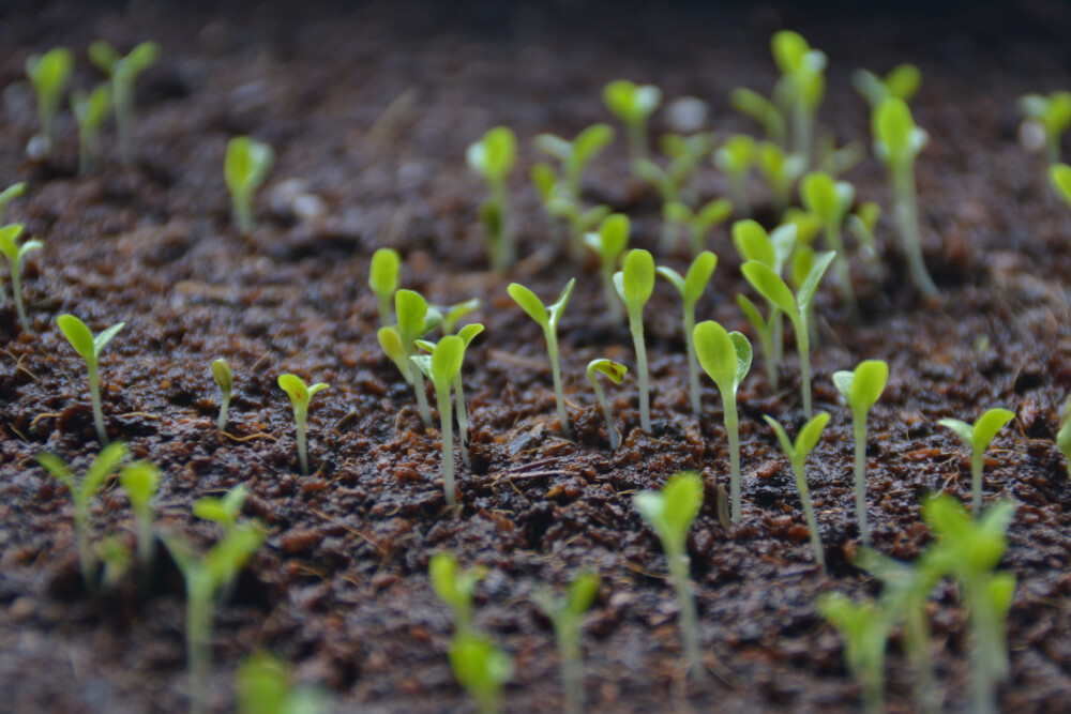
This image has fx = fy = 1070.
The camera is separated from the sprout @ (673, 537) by 0.18 meters.
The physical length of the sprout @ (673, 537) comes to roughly 0.03 meters.
